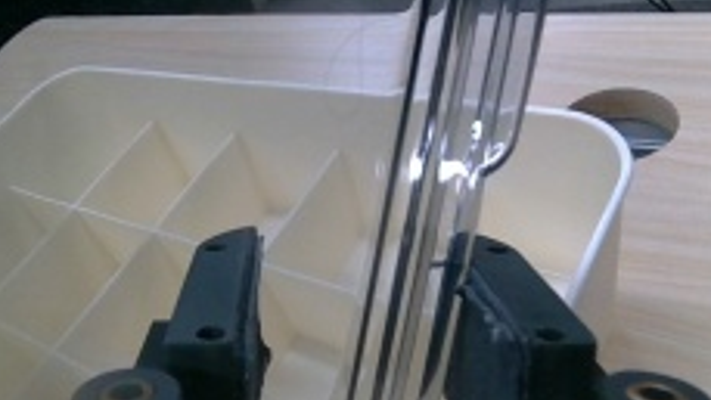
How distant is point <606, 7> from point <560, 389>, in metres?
1.533
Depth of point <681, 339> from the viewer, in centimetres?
23.9
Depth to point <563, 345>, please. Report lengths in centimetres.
7.5
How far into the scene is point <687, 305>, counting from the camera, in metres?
0.247
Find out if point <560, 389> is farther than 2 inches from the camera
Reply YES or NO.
YES
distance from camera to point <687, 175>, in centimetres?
28.7
